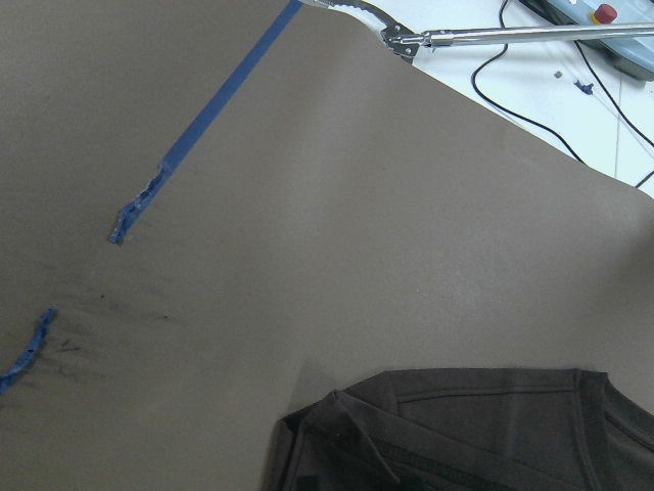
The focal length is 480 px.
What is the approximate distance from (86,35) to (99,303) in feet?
0.60

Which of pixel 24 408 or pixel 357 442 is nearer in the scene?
pixel 24 408

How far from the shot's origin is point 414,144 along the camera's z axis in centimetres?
35.6

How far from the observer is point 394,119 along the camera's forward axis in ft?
1.18

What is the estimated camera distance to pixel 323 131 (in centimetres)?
33.3

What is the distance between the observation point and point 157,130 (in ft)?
0.96

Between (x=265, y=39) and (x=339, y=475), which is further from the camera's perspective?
(x=265, y=39)

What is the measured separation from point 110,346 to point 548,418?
0.25 meters

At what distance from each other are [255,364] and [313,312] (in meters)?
0.04

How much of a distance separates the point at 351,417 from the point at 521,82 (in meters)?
0.53

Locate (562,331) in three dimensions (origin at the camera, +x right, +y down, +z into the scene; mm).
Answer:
(160, 57, 323)

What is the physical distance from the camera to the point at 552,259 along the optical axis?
349 mm

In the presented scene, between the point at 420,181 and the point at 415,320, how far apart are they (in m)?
0.11

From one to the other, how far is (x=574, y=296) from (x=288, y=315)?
212 mm

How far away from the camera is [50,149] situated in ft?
0.87

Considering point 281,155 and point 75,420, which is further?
point 281,155

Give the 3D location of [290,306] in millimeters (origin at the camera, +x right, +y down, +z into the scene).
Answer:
(-21, 33, 270)

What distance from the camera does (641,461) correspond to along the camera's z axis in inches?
11.70

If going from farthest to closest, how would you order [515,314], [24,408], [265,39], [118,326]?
[265,39] → [515,314] → [118,326] → [24,408]

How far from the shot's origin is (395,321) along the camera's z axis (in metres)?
0.29

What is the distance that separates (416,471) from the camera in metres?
0.25

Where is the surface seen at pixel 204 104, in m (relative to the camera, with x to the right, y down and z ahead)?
(-0.080, -0.094, 0.312)

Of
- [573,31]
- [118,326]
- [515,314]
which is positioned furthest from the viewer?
[573,31]
